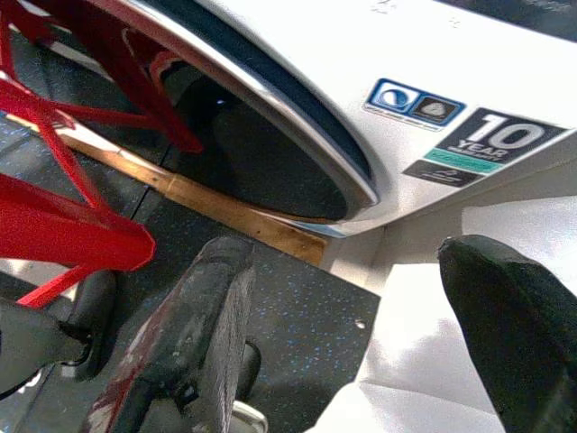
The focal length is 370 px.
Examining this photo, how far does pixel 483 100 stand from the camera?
0.16 m

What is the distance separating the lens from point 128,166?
0.68m

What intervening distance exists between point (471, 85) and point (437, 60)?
0.069 ft

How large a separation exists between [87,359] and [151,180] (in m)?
0.32

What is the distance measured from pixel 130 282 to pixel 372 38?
0.62 metres

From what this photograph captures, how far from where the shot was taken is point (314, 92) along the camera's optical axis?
0.638 feet

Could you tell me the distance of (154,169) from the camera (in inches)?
26.58

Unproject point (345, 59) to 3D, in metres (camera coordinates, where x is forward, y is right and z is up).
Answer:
(0.162, 0.026, 0.069)

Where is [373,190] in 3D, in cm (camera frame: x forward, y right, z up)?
(24.5, 5.8, 1.5)

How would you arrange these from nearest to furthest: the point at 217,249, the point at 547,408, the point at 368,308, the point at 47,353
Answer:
the point at 547,408 → the point at 217,249 → the point at 47,353 → the point at 368,308

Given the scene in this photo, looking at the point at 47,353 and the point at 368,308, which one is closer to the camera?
the point at 47,353

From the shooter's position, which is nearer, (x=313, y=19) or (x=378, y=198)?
(x=313, y=19)

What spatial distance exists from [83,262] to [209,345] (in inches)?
19.32

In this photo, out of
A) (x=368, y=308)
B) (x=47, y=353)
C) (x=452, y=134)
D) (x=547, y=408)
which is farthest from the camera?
(x=368, y=308)

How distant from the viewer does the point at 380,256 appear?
740mm

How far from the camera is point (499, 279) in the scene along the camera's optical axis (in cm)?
7.5

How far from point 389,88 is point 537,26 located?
62mm

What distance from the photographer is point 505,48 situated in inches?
5.24

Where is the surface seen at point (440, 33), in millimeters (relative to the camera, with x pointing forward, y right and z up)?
(135, 57, 67)

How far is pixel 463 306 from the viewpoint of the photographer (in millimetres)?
92

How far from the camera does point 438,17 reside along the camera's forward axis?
12.8cm

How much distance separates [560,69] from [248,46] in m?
0.13
